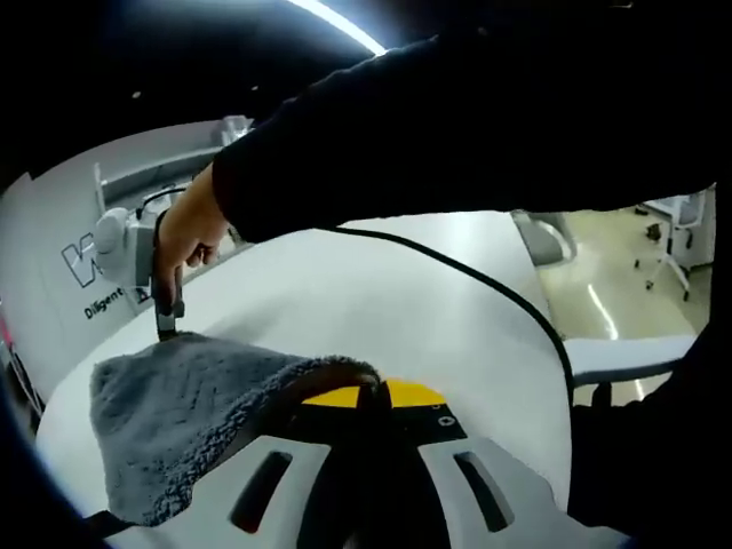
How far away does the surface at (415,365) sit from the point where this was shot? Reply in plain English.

From where the picture was taken, the surface at (415,365) is about 14.2 centimeters away.

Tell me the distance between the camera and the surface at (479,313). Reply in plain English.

The z-distance from the camera to the surface at (479,313) is 16.7 centimeters.

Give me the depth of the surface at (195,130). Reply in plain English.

The range from the camera to the surface at (195,130) is 229.3 centimeters.

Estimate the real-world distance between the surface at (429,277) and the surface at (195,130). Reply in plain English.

The distance separating the surface at (429,277) and the surface at (195,130) is roughly 382.5 centimeters.

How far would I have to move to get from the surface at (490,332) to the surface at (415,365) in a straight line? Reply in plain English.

The segment joining the surface at (490,332) and the surface at (415,365) has a length of 5.5 centimeters.

